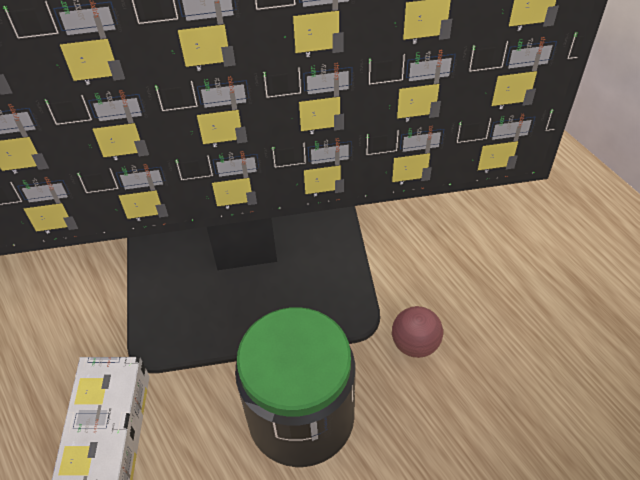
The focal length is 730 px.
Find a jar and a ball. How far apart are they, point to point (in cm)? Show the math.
Jar: at (297, 386), depth ≈ 49.3 cm
Ball: at (417, 332), depth ≈ 59.2 cm
Offset across the image ≈ 9.7 cm
Depth offset = 59.2 - 49.3 = 9.9 cm
Distance = sqrt(offset across the image^2 + depth offset^2) = sqrt(9.7^2 + 9.9^2) = 13.9 cm
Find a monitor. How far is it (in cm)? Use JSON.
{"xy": [266, 141], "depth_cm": 53.3}
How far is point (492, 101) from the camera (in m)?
0.536
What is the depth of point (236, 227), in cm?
62.4
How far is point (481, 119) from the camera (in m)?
0.550
